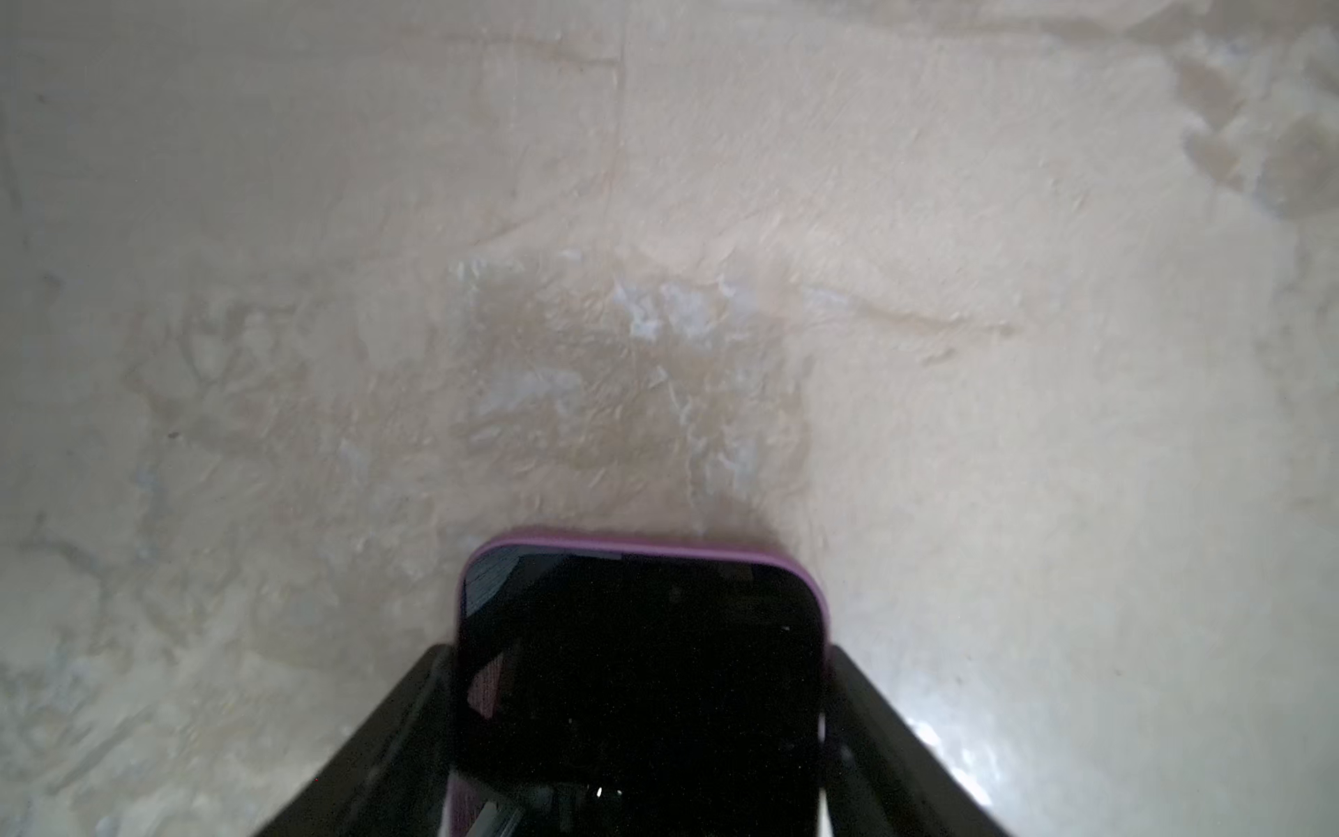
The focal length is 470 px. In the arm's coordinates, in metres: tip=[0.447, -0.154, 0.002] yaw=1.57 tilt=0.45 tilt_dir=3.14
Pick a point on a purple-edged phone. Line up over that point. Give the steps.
Purple-edged phone: at (639, 675)
Spot straight below the gripper: (648, 670)
Offset right in the picture ≈ -0.002 m
Offset up in the picture ≈ 0.002 m
Picture right, in the arm's axes = (cos(yaw), sin(yaw)) = (cos(1.57), sin(1.57)) = (0.001, 1.000)
Picture up, in the arm's axes = (-sin(yaw), cos(yaw)) = (-1.000, 0.001)
Move = offset right × picture right + offset up × picture up = -0.002 × (0.001, 1.000) + 0.002 × (-1.000, 0.001) = (-0.002, -0.002) m
New position = tip + move = (0.447, -0.154) + (-0.002, -0.002) = (0.445, -0.156) m
Distance to move = √((-0.002)² + (-0.002)²) = 0.003 m
Lined up before moving (within 0.02 m)? 0.003 < 0.02, so yes
